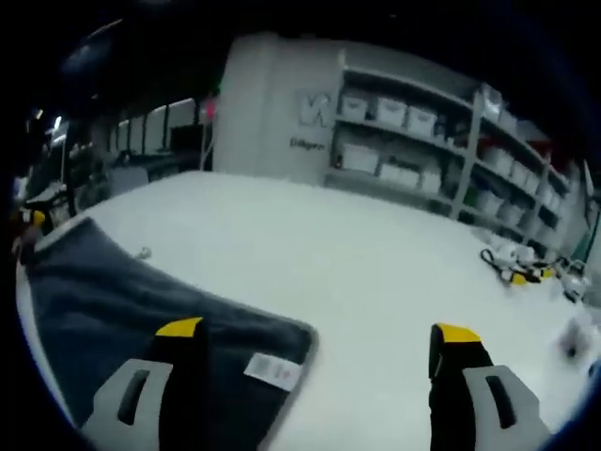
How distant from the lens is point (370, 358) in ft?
0.633

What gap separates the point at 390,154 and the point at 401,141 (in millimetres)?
238

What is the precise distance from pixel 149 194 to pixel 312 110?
225.7 cm

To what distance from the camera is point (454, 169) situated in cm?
209.2

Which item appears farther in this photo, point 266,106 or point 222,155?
point 222,155

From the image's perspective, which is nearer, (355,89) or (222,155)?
(355,89)

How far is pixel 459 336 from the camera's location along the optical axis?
0.073 m

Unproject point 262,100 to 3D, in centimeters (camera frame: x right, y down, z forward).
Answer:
(-66.2, -175.1, 208.5)

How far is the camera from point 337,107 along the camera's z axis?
5.888 ft

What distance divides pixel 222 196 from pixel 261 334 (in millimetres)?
541

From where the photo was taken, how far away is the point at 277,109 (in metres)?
2.235

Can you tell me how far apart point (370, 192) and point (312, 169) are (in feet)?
2.667

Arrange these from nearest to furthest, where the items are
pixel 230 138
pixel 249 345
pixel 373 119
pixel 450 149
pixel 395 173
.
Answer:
pixel 249 345, pixel 450 149, pixel 373 119, pixel 395 173, pixel 230 138

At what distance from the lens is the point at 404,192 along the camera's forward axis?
2.363 metres

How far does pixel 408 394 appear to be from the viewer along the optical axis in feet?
0.478

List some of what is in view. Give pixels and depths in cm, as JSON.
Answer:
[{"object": "small white care label", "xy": [272, 369], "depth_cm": 16.7}]

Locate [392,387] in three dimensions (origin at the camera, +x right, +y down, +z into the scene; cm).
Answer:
(8.6, 16.5, 15.6)

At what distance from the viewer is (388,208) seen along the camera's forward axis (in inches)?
30.75
